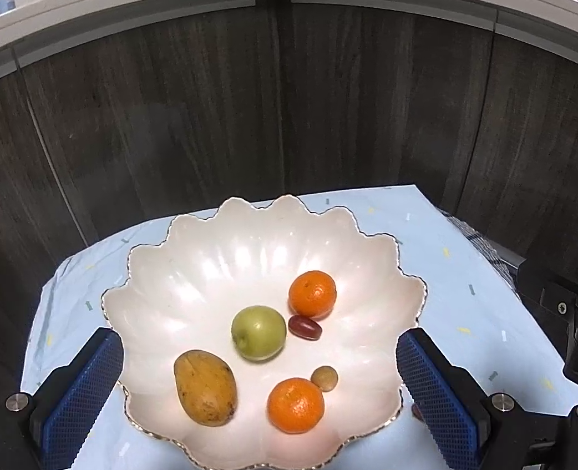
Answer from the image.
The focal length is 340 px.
How far is the point at x=94, y=345 from where the picture was taken?
Options: 8.8 centimetres | 5.0 centimetres
=> 8.8 centimetres
Tell me the distance from the camera to the point at x=19, y=100.
Options: 41.8 centimetres | 29.2 centimetres | 20.3 centimetres
=> 29.2 centimetres
What's the z-distance of the point at x=178, y=429 from the camera?
Options: 21.4 centimetres | 37.8 centimetres
=> 21.4 centimetres
What's the depth to the point at x=251, y=66?
Options: 78.9 centimetres | 55.0 centimetres | 38.3 centimetres
=> 55.0 centimetres
